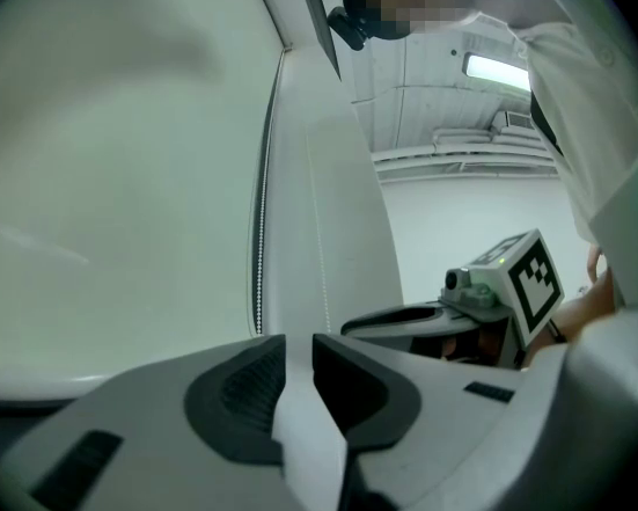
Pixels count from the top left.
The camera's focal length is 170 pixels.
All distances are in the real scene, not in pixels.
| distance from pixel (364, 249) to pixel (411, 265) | 165.6 centimetres |
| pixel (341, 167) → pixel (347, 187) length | 5.3 centimetres |
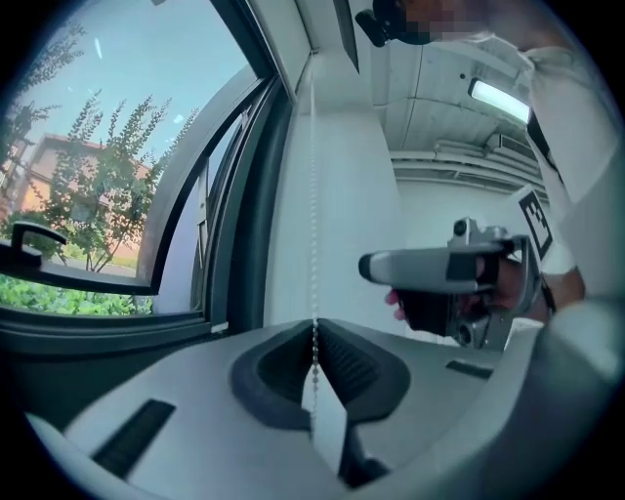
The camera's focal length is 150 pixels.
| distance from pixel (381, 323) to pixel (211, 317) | 24.4 centimetres |
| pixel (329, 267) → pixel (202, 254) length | 22.3 centimetres |
